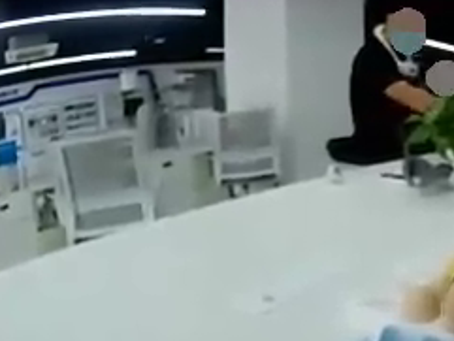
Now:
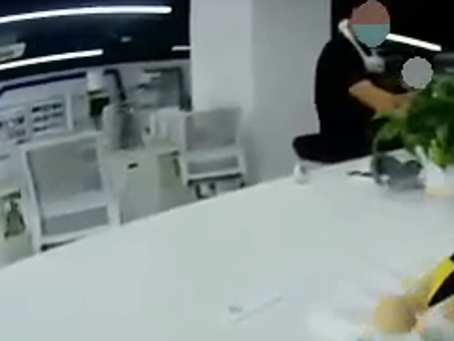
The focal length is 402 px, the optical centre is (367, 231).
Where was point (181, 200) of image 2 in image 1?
[215, 198]
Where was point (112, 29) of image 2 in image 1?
[145, 30]
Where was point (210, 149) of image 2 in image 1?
[244, 150]
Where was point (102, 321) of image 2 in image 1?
[139, 306]
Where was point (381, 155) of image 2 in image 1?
[413, 158]
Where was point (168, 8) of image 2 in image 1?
[202, 11]
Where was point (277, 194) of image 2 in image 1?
[310, 193]
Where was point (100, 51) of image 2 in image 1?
[133, 52]
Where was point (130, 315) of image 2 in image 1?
[167, 301]
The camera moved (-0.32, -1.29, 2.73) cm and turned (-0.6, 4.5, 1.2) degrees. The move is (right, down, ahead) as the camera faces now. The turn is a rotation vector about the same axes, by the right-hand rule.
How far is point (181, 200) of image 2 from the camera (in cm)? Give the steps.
Same point in image 1: (215, 198)
Lens distortion: too large to triangulate
Depth ~ 262.7 cm
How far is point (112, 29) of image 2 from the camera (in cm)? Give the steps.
Same point in image 1: (145, 30)
Lens distortion: too large to triangulate
Depth ~ 442.9 cm
